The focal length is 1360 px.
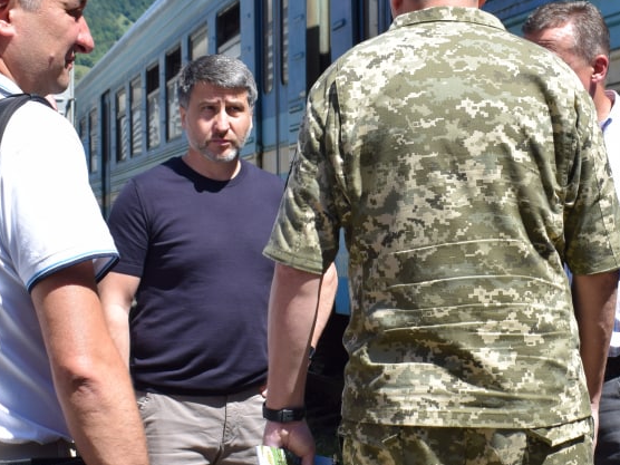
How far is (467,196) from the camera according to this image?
2.32 meters

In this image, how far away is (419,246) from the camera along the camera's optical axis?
7.65 ft

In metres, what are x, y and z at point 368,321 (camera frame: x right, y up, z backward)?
(0.10, -0.16, -2.38)

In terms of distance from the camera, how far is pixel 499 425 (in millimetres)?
2282

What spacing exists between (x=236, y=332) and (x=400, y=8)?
4.29 feet

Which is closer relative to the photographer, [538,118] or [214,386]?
[538,118]

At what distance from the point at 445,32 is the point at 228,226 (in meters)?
1.40

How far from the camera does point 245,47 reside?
10328 millimetres

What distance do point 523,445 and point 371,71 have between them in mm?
705

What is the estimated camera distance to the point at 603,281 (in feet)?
8.17

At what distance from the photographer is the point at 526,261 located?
234 cm

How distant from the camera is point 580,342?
2.55 meters

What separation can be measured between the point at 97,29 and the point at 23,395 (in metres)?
77.4

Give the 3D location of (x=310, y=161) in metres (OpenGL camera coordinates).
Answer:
(0.00, 0.13, -2.46)

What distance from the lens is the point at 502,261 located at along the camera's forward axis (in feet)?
7.62

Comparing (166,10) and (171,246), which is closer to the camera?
(171,246)

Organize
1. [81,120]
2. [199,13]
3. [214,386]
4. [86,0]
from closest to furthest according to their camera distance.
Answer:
[86,0]
[214,386]
[199,13]
[81,120]

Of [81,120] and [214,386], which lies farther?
[81,120]

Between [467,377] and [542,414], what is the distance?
15cm

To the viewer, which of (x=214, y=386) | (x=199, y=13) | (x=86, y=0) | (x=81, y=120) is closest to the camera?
(x=86, y=0)

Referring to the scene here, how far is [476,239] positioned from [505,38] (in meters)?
0.39

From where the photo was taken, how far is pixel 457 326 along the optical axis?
230 cm

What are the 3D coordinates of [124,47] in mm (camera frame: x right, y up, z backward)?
(-2178, 2186, -16503)
